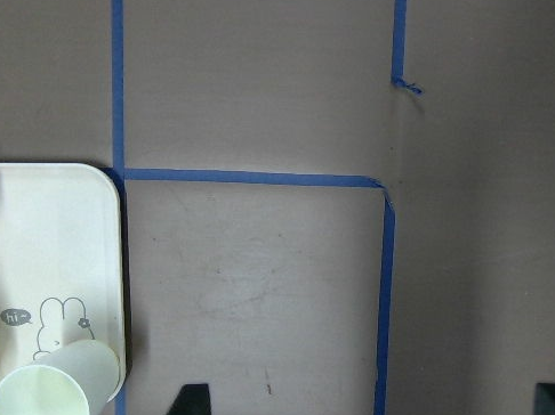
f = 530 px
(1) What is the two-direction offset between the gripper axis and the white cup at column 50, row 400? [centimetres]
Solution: 26.6 centimetres to the left / 15.0 centimetres down
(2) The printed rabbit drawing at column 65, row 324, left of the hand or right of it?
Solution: left
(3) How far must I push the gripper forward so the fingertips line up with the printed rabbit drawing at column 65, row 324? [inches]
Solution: 12.4 inches
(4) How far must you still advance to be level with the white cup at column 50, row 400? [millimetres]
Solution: 288 millimetres
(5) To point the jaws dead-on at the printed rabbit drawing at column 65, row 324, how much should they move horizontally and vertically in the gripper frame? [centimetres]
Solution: 26.3 centimetres to the left / 9.0 centimetres down
